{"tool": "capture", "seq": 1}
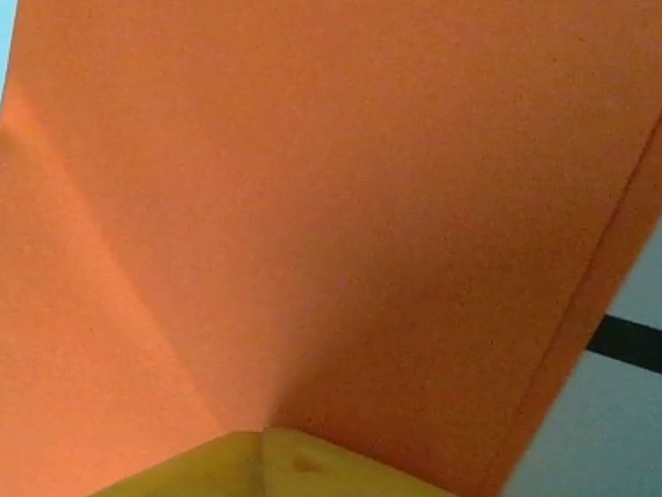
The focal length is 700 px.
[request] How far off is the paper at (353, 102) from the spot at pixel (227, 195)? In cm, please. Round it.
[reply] 2 centimetres
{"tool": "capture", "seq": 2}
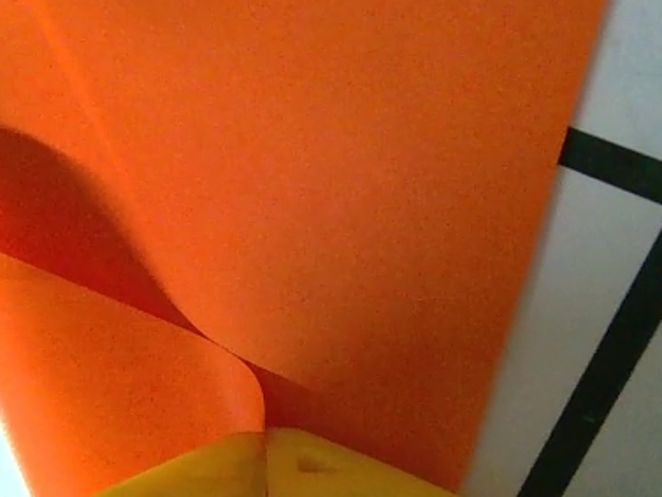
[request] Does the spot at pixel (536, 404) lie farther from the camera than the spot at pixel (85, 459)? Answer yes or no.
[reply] no
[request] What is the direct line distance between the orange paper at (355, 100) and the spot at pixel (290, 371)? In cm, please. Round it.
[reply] 4 centimetres
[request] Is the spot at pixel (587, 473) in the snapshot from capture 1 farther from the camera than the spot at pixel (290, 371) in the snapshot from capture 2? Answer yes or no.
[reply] no
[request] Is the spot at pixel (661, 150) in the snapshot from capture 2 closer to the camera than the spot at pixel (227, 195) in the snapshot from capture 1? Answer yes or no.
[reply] yes
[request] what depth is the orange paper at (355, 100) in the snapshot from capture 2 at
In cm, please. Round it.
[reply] 8 centimetres
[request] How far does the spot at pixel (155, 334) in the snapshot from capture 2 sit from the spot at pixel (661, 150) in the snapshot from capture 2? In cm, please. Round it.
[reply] 7 centimetres
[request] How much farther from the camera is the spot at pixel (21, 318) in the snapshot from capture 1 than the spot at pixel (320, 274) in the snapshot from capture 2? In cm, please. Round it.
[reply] 4 centimetres
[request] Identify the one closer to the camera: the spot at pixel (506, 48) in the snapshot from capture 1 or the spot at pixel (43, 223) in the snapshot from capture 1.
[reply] the spot at pixel (506, 48) in the snapshot from capture 1
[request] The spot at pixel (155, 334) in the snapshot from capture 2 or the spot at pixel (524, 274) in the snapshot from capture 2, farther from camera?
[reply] the spot at pixel (155, 334) in the snapshot from capture 2
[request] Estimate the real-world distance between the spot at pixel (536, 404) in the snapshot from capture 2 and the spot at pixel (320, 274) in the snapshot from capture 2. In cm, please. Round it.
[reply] 3 centimetres
